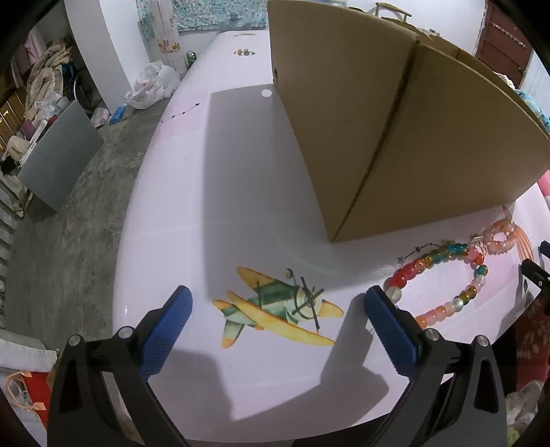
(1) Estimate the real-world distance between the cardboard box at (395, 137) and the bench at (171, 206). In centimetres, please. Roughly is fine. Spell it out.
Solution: fourteen centimetres
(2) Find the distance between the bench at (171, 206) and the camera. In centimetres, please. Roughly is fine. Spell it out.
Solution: fourteen centimetres
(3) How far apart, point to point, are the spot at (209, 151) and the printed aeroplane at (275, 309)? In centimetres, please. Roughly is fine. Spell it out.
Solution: thirteen centimetres
